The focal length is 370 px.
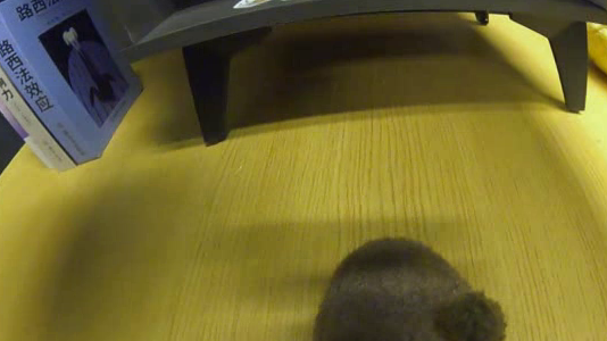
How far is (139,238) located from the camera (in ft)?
0.84

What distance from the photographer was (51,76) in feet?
1.05

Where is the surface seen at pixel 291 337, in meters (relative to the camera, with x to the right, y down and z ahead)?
(-0.008, 0.097, 0.173)

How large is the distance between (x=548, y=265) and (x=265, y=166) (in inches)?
8.26

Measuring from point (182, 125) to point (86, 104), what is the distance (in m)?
0.13

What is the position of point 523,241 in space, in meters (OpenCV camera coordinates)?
(0.128, 0.042, 0.187)

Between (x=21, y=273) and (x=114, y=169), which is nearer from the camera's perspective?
(x=21, y=273)

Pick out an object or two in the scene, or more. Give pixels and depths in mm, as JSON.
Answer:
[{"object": "wooden floor", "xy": [172, 277], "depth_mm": 221}]

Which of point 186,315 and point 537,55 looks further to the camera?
point 537,55

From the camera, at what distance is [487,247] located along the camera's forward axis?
0.622ft

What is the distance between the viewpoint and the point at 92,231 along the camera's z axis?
0.28m

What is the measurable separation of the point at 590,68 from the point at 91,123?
581 millimetres

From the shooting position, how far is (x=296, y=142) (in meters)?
0.30

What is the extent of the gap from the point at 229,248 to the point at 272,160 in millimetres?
90

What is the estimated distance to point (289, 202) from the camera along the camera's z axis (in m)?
0.25

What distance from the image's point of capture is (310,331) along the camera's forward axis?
0.571 feet

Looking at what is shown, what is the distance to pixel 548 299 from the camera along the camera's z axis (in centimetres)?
15.5

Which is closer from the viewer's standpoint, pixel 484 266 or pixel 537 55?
pixel 484 266
